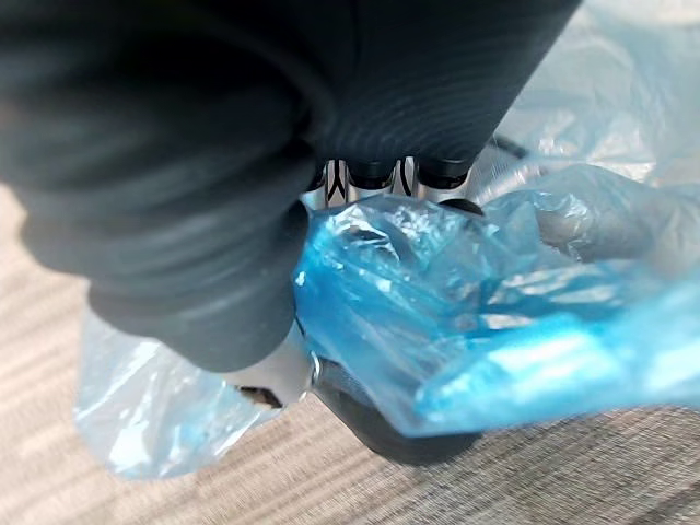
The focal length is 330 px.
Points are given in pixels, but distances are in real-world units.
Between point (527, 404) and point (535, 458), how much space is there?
10.82 inches

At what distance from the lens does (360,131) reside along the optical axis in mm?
67

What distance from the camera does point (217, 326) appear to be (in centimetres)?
8.2

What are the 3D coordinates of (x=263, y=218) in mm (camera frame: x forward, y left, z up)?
(61, 14, 11)

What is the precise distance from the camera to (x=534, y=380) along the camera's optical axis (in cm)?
10.4

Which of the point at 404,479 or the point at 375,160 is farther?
the point at 404,479

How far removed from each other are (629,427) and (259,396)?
1.215ft

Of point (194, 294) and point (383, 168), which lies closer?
point (194, 294)

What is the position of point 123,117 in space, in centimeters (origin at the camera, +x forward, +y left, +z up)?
(4.1, 2.7, 2.0)

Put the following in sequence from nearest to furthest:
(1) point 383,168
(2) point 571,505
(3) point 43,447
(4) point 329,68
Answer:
(4) point 329,68, (1) point 383,168, (2) point 571,505, (3) point 43,447

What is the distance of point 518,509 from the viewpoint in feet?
0.970

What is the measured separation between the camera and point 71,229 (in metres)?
0.049

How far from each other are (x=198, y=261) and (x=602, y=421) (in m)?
0.408

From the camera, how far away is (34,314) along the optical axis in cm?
69.5

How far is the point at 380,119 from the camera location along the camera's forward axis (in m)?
0.065

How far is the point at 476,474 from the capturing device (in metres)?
0.320

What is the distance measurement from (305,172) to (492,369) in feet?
0.248

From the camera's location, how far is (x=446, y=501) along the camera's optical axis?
1.025 ft

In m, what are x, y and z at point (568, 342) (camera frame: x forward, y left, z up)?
(0.110, -0.076, -0.022)

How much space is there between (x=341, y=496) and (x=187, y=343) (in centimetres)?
32.9

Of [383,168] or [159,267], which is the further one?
[383,168]

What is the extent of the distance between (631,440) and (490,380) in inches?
13.09

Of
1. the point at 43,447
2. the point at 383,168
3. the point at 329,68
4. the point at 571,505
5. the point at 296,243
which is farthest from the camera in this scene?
the point at 43,447
